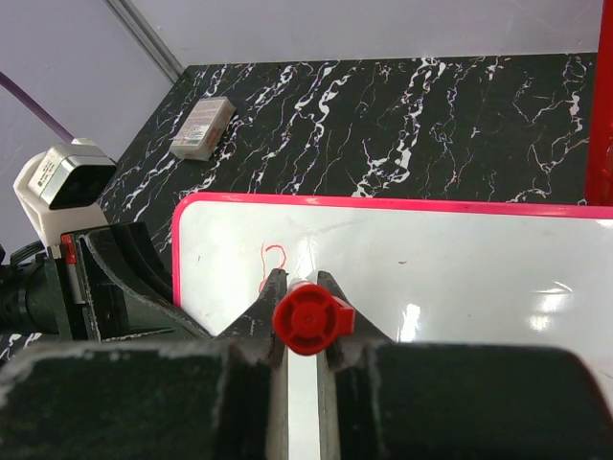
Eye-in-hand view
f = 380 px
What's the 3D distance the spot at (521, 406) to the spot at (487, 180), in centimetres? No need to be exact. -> about 41 cm
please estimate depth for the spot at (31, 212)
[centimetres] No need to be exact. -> about 25 cm
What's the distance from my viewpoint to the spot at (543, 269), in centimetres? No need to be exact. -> about 18 cm
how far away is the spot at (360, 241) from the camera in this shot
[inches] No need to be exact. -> about 9 in
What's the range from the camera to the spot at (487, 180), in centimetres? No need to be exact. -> about 40 cm
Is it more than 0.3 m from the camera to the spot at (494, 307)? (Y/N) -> N
